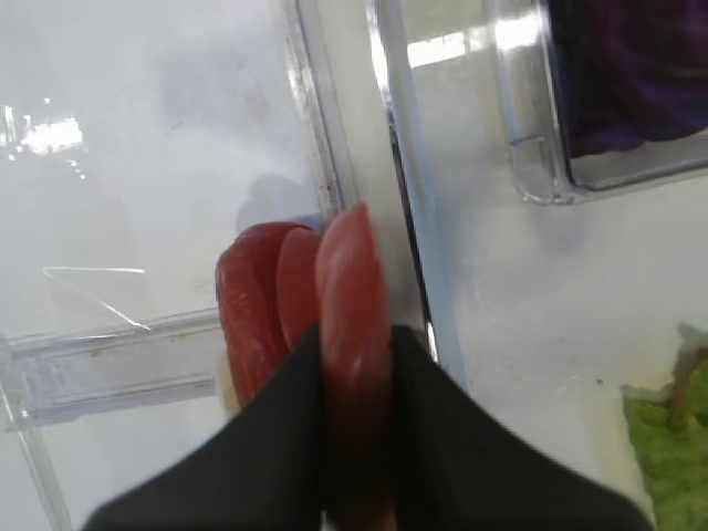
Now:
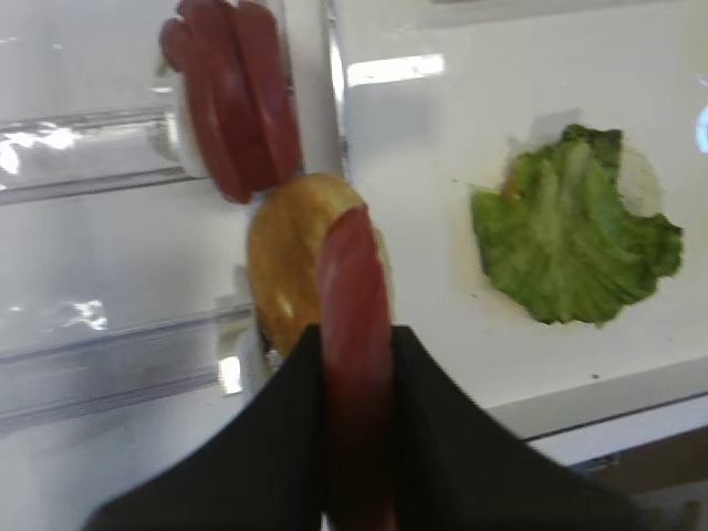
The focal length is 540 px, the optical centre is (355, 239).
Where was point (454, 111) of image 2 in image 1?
[597, 297]
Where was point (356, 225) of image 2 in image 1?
moved
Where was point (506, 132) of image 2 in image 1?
[678, 318]
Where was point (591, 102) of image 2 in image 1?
out of view
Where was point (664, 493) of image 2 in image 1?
out of view
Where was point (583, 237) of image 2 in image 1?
out of view
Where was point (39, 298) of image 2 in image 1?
hidden
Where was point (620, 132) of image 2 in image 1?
out of view
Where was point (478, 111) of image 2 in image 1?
[634, 295]
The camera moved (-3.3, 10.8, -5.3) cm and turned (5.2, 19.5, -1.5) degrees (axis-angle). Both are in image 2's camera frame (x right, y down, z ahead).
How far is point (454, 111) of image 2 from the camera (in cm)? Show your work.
Same point in image 1: (597, 297)
Lens distortion: small
With the camera's turn undone = (597, 297) rotated by (-5.2, -19.5, 1.5) degrees = (398, 344)
Disparity in y = 344 - 111 = 233 px
Pixels from centre = 344 - 239 = 105 px
Depth = (focal length * move down - pixels from centre * move ahead) / disparity = (540 * 10.8 - 105 * (-5.3)) / 233 = (5832 - (-556.5)) / 233 = 6388.5 / 233 = 27.4 cm
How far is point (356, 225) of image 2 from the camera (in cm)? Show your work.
Same point in image 1: it moved, so can't triangulate
Depth: about 10.5 cm
